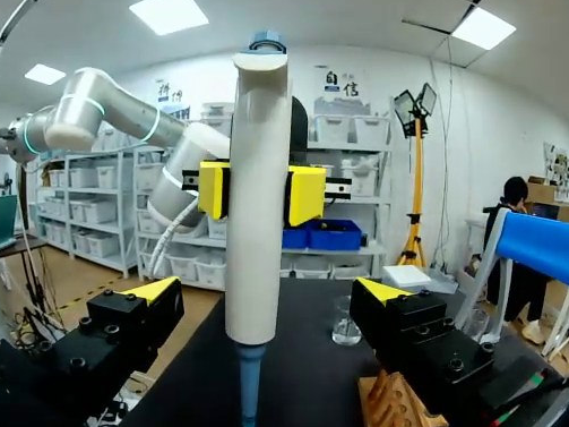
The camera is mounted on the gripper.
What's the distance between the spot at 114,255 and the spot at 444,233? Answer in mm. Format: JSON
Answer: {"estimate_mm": 3868}
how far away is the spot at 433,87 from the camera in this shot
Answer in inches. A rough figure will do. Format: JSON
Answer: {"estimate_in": 82}
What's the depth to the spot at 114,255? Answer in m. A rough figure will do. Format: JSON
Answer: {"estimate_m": 2.36}
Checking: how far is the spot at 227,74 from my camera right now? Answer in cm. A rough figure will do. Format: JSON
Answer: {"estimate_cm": 230}
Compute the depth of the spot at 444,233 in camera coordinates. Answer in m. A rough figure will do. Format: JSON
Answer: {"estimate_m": 2.25}
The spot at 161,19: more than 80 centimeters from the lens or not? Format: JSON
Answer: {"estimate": true}
